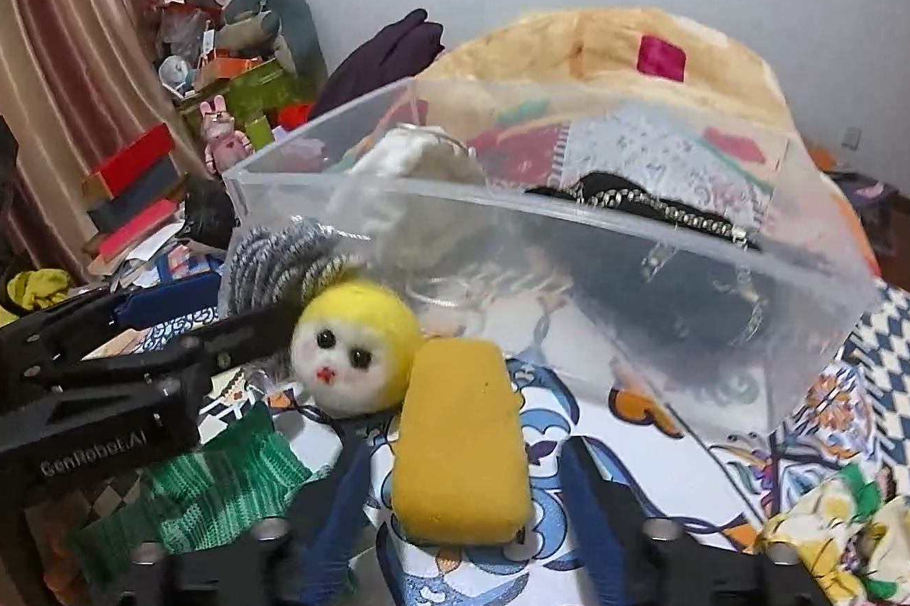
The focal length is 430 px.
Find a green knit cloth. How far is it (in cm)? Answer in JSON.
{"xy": [201, 497], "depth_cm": 11.2}
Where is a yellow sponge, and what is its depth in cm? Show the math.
Location: (460, 470)
Opposite edges: (397, 441), (523, 441)
Span in pixels = 523 - 397 = 126 px
Physical span ≈ 3.4 cm
Depth = focal length · physical span / span in pixels = 430 · 3.4 / 126 = 11.6 cm
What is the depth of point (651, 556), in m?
0.071
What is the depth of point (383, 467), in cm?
14.3
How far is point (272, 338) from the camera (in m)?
0.144
